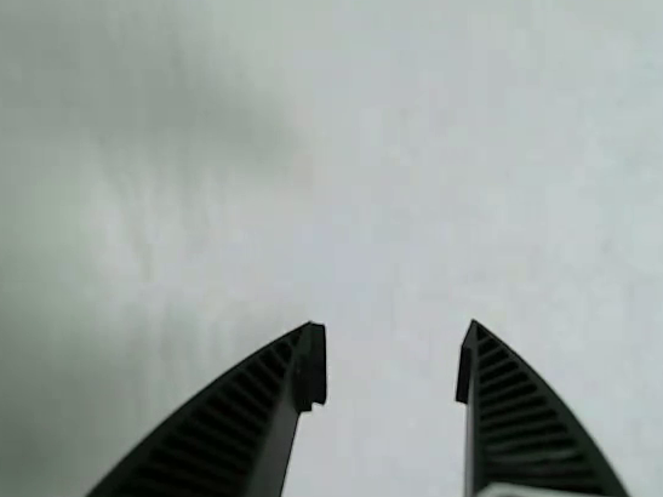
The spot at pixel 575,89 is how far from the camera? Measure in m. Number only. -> 0.168
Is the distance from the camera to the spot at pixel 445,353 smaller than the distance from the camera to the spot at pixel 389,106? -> No
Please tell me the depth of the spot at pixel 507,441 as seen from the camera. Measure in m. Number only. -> 0.089
